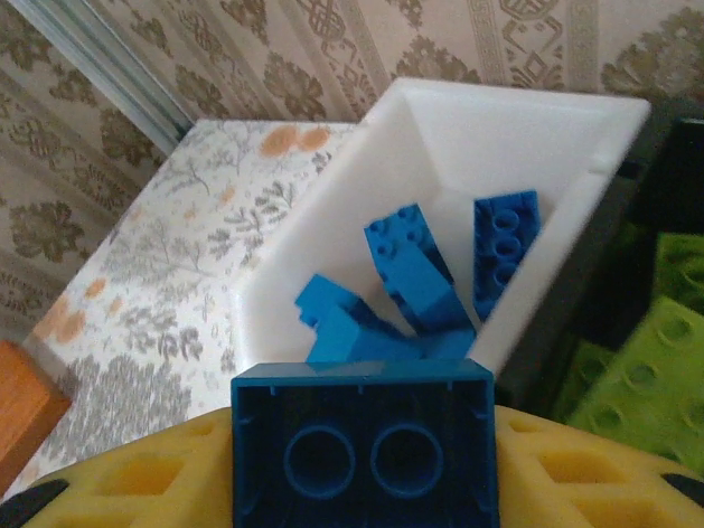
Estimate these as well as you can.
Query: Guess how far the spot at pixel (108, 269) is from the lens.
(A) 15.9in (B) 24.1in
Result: (A)
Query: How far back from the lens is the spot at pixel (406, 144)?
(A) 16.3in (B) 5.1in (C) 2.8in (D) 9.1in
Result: (D)
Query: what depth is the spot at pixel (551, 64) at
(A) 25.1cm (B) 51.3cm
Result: (A)
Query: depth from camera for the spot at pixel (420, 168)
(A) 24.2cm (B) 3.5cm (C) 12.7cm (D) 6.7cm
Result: (A)
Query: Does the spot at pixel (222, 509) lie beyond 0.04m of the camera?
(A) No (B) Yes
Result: (B)
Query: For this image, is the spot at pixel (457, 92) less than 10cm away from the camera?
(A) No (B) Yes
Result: (A)
